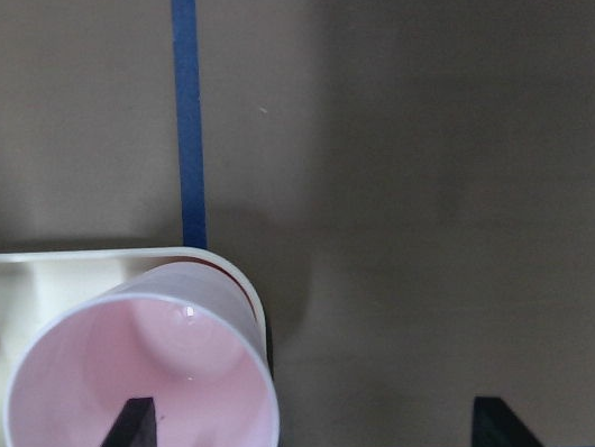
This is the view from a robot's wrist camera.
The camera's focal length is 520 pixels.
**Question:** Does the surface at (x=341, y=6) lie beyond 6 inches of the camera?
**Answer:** yes

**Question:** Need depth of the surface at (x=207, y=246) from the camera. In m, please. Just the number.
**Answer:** 0.223

